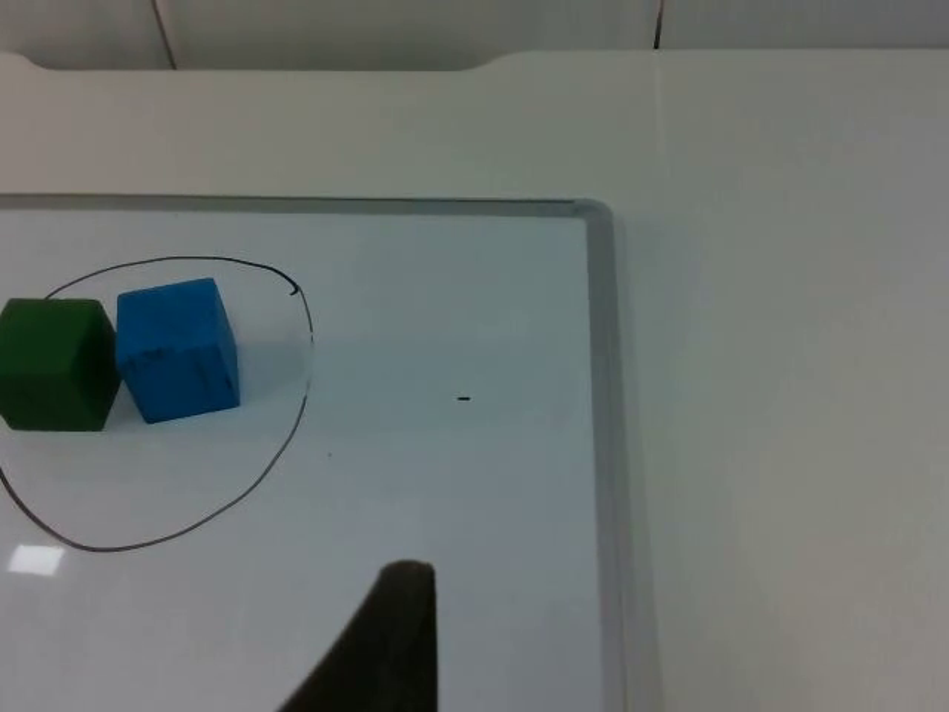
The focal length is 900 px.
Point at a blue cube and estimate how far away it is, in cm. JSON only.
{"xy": [180, 349], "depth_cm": 44.2}
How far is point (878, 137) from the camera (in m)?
0.628
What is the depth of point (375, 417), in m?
0.476
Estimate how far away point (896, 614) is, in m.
0.398
